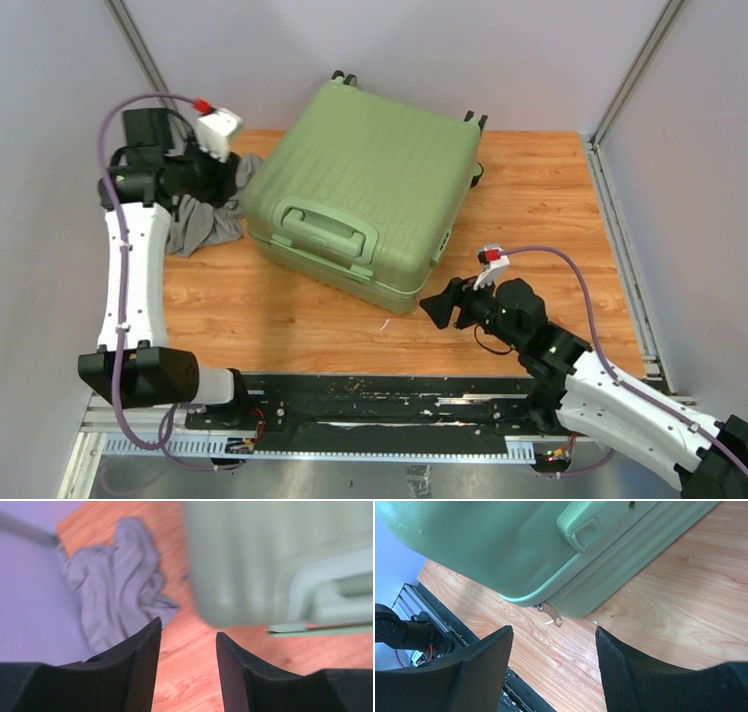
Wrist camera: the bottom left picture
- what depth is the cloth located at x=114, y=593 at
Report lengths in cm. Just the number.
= 40.9
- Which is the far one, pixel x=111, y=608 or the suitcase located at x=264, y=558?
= pixel x=111, y=608
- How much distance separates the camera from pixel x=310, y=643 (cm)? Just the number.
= 39.2
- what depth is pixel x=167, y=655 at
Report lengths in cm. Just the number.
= 45.4
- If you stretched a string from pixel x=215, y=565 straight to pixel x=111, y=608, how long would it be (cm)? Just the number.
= 30.2
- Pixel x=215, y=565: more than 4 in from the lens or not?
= yep
